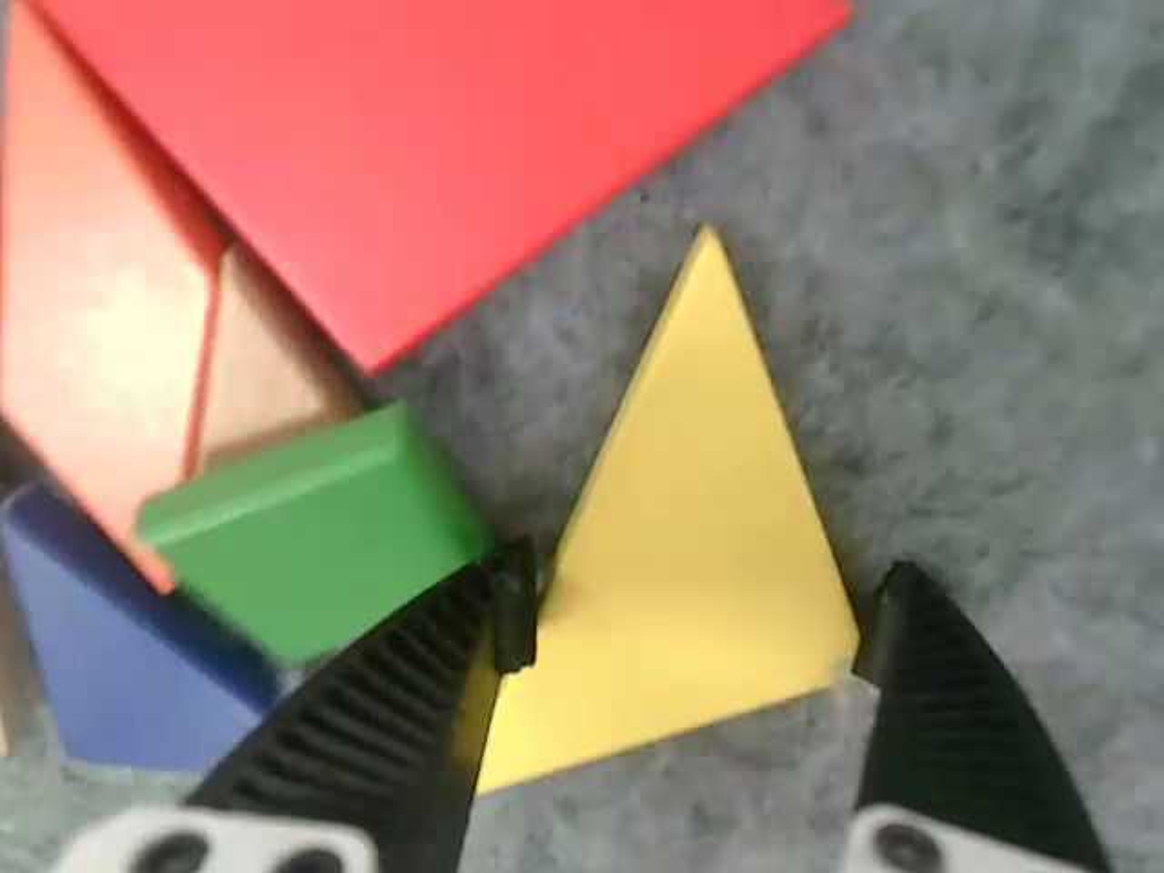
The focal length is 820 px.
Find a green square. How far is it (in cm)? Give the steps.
Location: (310, 537)
Edge pixels: (201, 601), (433, 451)
Size in pixels = √((433 − 201)² + (601 − 451)²) = 276 px
Physical size ≈ 3.9 cm
Distance = focal length × physical size / size in pixels = 820 × 3.9 / 276 = 11.6 cm
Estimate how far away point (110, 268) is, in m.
0.103
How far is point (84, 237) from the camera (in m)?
0.101
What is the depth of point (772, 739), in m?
0.138
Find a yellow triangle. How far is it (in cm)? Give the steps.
Location: (697, 610)
Edge pixels: (579, 503), (851, 612)
Size in pixels = √((851 − 579)² + (612 − 503)²) = 293 px
Physical size ≈ 4.4 cm
Distance = focal length × physical size / size in pixels = 820 × 4.4 / 293 = 12.3 cm
